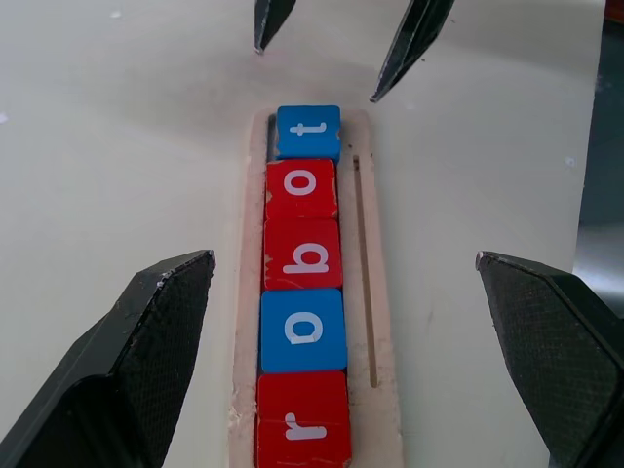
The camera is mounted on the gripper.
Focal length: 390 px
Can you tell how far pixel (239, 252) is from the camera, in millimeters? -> 165 mm, roughly.
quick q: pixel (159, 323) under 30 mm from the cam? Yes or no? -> no
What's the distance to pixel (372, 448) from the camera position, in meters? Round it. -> That's 0.13 m.
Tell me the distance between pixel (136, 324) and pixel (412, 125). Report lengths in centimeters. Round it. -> I'd say 18 cm.
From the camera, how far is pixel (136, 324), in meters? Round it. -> About 0.07 m from the camera.
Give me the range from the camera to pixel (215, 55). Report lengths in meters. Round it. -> About 0.22 m.
